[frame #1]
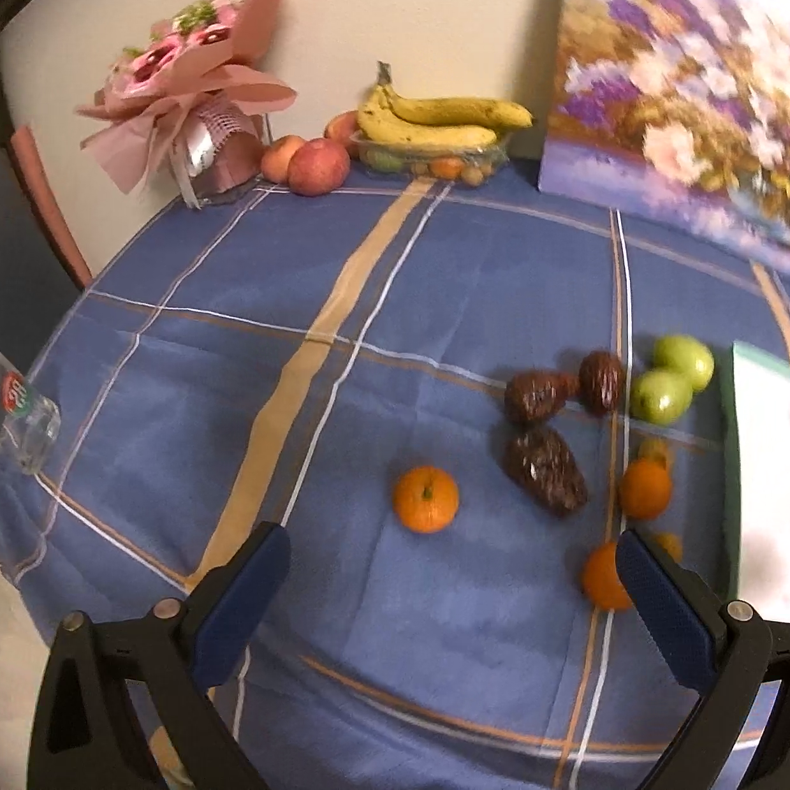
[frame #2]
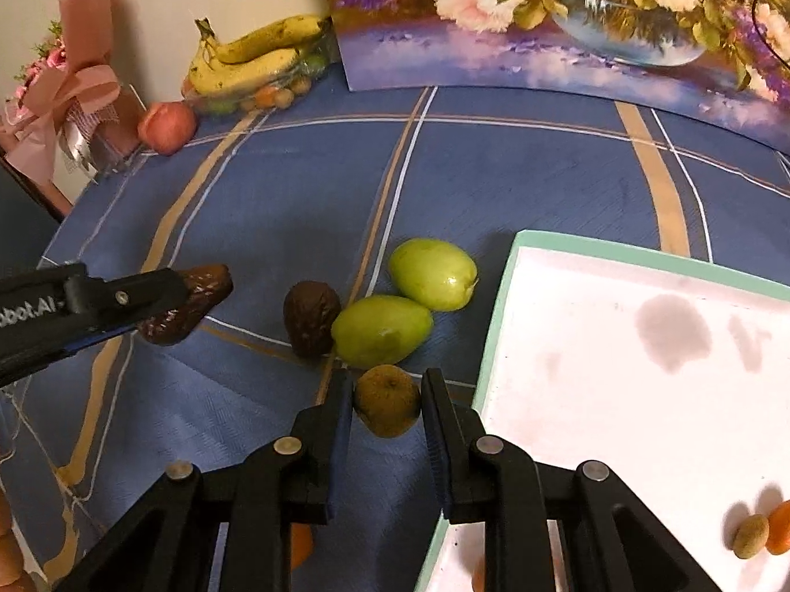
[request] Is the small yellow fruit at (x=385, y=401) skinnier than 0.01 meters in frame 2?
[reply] no
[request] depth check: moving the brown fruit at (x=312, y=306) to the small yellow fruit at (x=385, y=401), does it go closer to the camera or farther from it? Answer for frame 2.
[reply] closer
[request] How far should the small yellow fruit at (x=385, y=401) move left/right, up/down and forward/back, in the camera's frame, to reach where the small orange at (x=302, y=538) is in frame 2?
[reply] left 0.040 meters, down 0.084 meters and forward 0.025 meters
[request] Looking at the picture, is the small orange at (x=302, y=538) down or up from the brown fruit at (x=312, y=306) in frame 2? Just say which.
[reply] down
